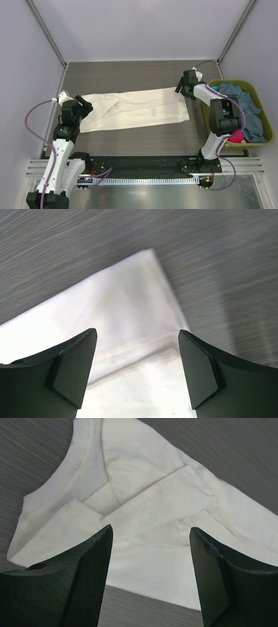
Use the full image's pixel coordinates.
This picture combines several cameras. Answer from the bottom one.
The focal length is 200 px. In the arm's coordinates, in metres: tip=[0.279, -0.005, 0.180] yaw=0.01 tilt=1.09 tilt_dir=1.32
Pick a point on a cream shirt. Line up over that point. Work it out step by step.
Cream shirt: at (147, 486)
Spot straight below the gripper: (103, 534)
Offset right in the image: about 0.070 m
Offset up in the image: about 0.080 m
Image right, in the arm's axes = (cos(yaw), sin(yaw)) = (cos(0.01), sin(0.01)) = (1.000, 0.010)
Image up, in the arm's axes = (-sin(yaw), cos(yaw)) = (-0.010, 1.000)
Move = offset right * image right + offset up * image up = 0.070 * (1.000, 0.010) + 0.080 * (-0.010, 1.000) = (0.069, 0.081) m
Target = tip + move = (0.279, -0.005) + (0.069, 0.081) = (0.348, 0.076) m
Length of the move = sqrt(0.069^2 + 0.081^2) = 0.106 m
Lined up before the move (within 0.02 m)? 0.106 >= 0.02, so no
